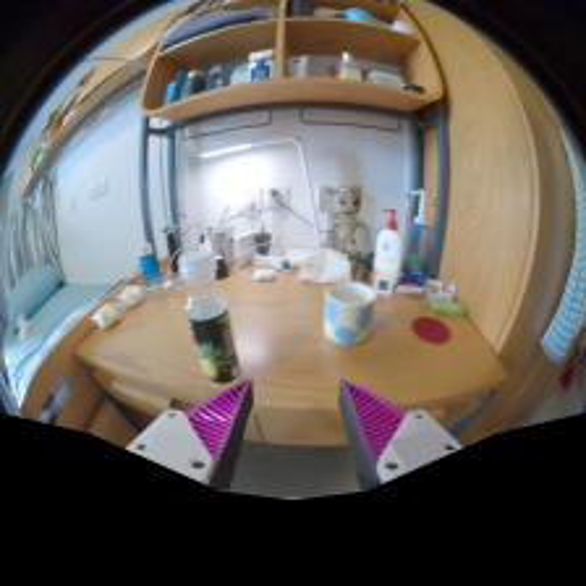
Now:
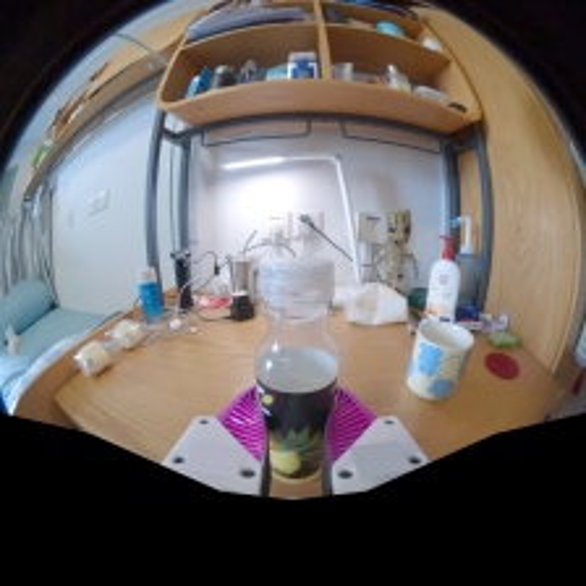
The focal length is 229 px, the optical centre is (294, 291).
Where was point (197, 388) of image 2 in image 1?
[178, 328]
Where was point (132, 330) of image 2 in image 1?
[134, 293]
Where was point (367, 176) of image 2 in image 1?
[330, 153]
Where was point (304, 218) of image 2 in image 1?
[273, 192]
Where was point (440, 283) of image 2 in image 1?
[384, 250]
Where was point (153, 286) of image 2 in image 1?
[149, 257]
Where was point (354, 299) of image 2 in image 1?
[304, 261]
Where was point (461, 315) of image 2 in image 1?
[407, 279]
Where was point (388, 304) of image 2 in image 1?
[334, 266]
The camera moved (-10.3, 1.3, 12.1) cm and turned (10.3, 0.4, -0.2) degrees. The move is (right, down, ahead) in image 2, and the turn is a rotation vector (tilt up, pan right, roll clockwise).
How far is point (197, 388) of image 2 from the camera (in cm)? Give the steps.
Same point in image 1: (178, 328)
Lens distortion: too large to triangulate
Depth: about 27.1 cm
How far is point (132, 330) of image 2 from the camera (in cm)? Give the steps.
Same point in image 1: (134, 293)
Lens distortion: too large to triangulate
Depth: about 34.3 cm
